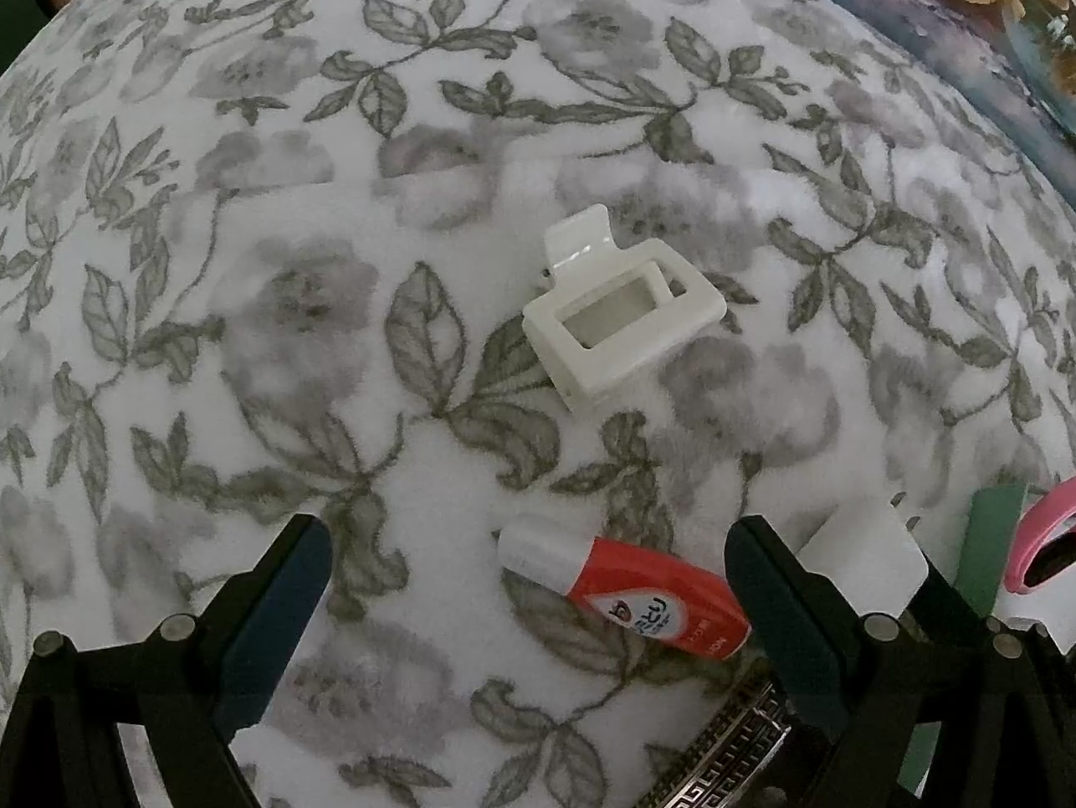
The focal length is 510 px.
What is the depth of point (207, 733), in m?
0.046
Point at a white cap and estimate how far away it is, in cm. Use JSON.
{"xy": [538, 549], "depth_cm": 13.3}
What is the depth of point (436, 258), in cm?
16.6
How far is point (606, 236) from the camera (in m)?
0.147
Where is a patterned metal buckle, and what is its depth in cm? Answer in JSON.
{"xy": [747, 731], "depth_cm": 12.0}
